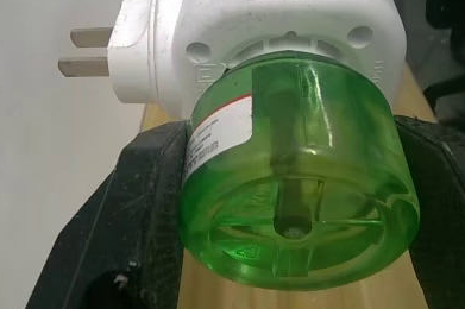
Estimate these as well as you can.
Operator: Along the viewing direction, how far away is the green bottle?
Robot: It's 3 inches away.
Operator: Would a 1 inch slot accommodate the green bottle widthwise? True or false?
Robot: False.
